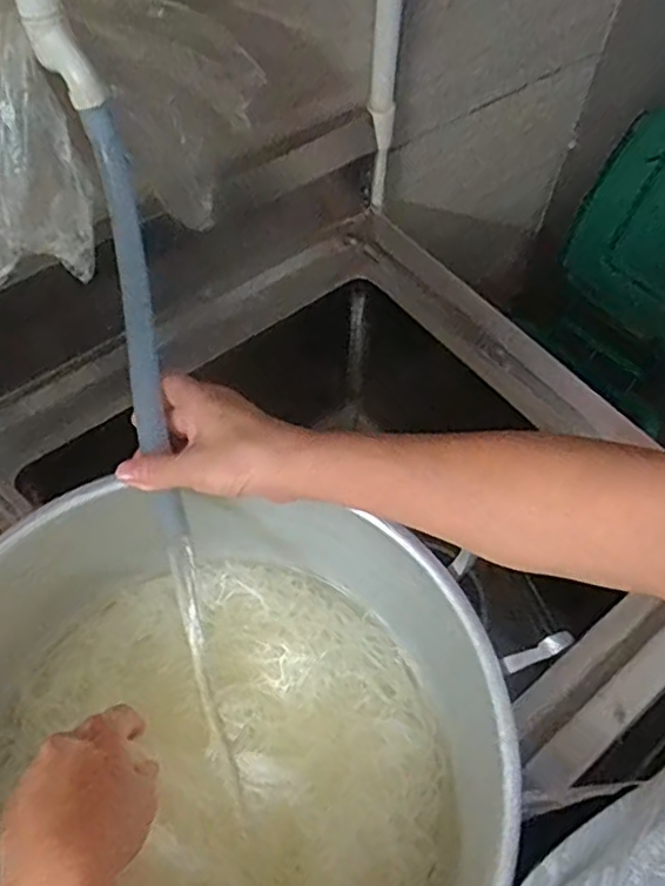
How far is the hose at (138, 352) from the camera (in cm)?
46.1
